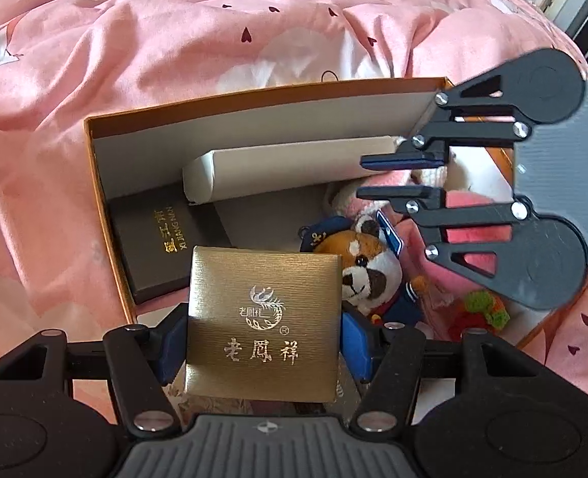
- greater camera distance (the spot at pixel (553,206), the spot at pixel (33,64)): The spot at pixel (33,64)
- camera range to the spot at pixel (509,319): 25 cm
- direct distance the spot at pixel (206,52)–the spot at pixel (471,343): 32 cm
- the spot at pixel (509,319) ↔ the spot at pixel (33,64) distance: 47 cm
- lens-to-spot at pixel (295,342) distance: 13 cm
